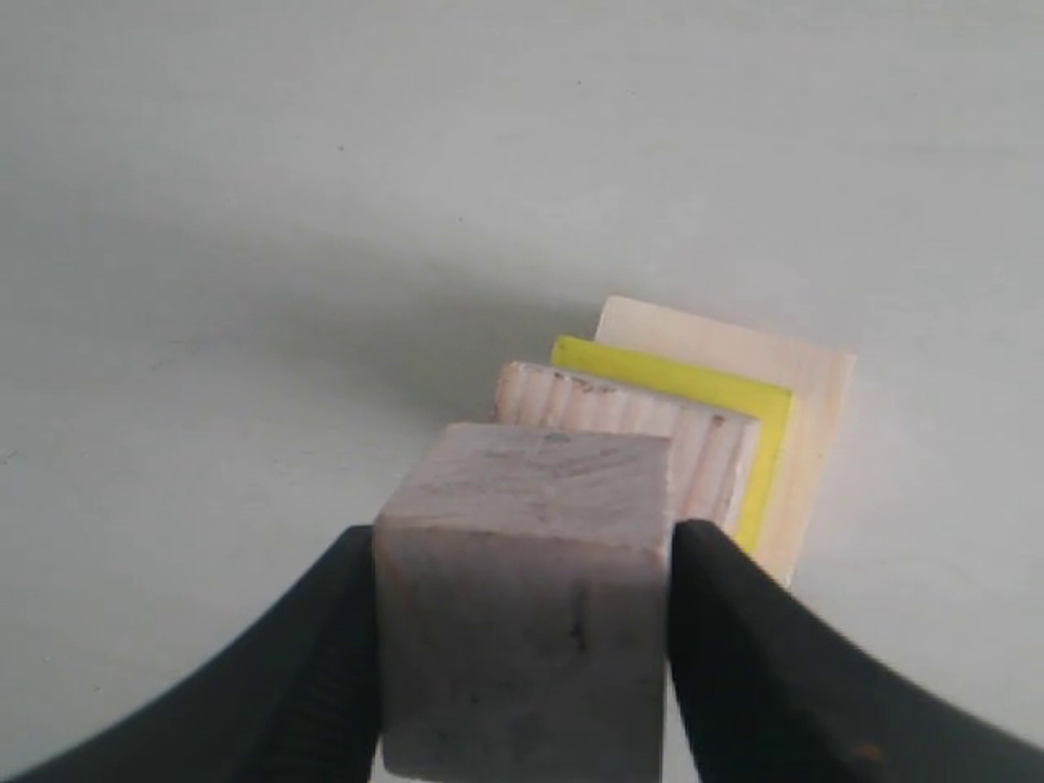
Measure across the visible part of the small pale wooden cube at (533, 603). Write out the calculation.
Actual size ≈ 3.6 cm
Endpoints: (379, 603), (664, 603)
Size in the image = 664 - 379 = 285 px
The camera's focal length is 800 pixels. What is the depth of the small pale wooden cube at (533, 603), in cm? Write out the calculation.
Depth = focal length · actual size / size in the image = 800 · 3.6 / 285 = 10.1 cm
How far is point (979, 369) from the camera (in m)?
0.299
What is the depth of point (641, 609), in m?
0.097
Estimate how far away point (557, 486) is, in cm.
11.1
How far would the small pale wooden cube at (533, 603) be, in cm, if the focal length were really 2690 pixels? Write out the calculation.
Depth = focal length · actual size / size in the image = 2690 · 3.6 / 285 = 34.0 cm
